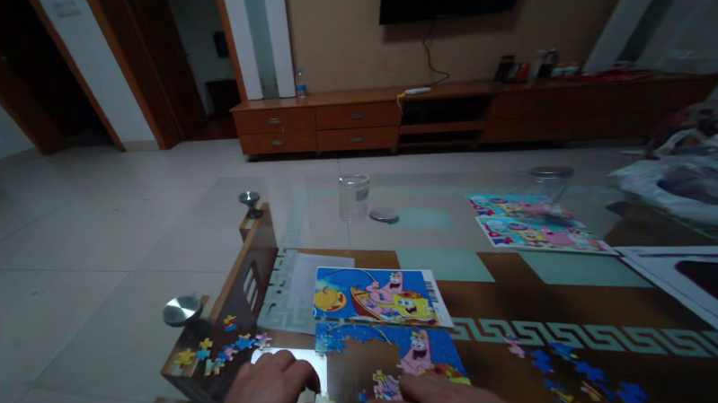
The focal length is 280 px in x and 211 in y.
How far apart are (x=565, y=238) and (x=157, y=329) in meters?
0.919

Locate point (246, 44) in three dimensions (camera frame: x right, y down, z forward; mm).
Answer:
(-661, -1247, 1534)

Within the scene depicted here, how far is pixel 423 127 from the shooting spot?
173.5 cm

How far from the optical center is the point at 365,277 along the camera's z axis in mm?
425

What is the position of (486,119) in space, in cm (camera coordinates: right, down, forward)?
(67.5, -60.4, 175.5)

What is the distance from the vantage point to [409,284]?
1.382 feet

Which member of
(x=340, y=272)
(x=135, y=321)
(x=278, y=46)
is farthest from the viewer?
(x=278, y=46)

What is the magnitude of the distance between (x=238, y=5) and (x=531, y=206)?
1916mm

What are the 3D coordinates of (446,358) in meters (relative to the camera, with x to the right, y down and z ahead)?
(0.086, 0.218, 0.331)

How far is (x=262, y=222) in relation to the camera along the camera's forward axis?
687mm

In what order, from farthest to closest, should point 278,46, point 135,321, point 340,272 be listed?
point 278,46, point 135,321, point 340,272

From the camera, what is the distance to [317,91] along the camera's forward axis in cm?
177.5

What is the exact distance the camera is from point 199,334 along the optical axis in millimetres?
387

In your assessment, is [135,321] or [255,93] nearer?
[135,321]

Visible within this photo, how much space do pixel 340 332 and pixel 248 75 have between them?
76.62 inches

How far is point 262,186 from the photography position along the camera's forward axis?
1.495 metres

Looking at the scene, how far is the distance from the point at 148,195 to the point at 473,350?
5.600 ft

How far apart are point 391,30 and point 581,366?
1997mm

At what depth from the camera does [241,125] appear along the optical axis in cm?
154.5

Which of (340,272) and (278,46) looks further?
(278,46)

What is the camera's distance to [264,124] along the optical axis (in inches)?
61.21

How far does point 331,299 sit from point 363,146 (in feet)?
4.887
